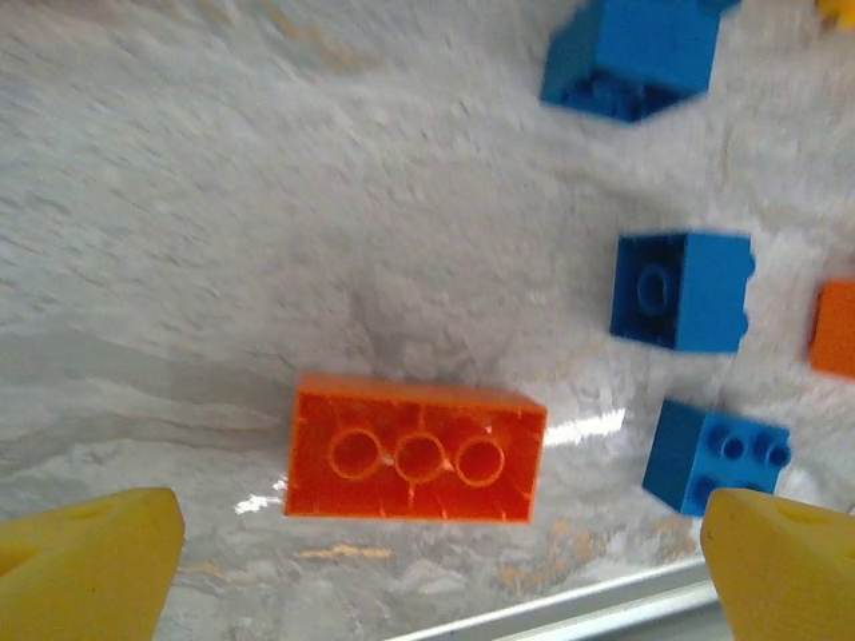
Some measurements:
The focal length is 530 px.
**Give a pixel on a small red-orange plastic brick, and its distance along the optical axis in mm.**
(414, 448), 137 millimeters

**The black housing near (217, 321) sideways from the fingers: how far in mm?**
no black housing in this image

